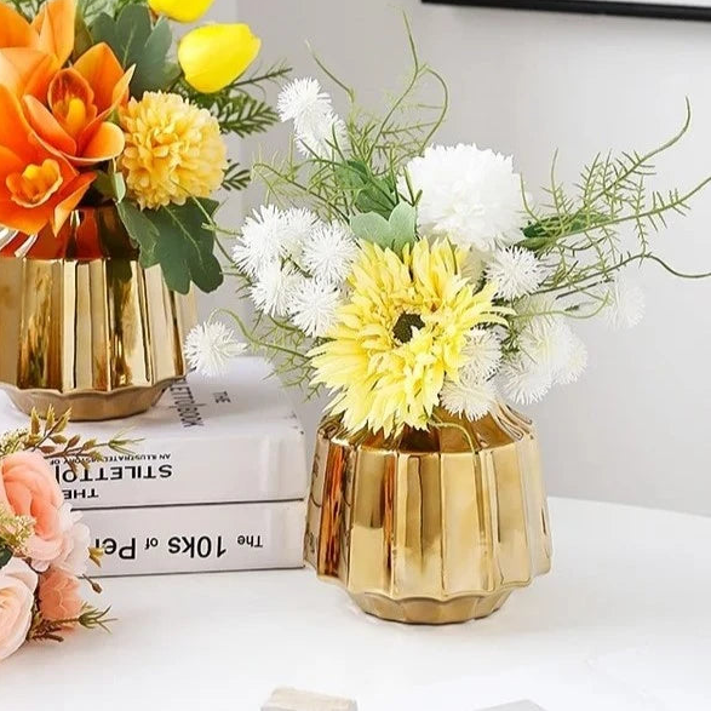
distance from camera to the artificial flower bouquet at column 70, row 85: 5 feet.
